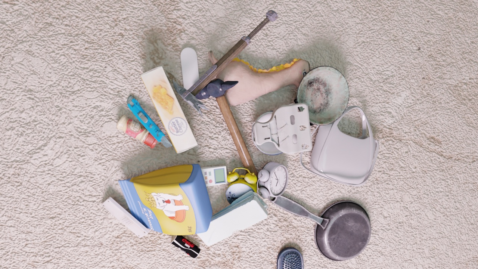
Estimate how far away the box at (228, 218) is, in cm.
89.6
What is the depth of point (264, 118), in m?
0.900
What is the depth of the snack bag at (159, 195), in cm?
86.3
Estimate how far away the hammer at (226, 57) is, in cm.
83.9
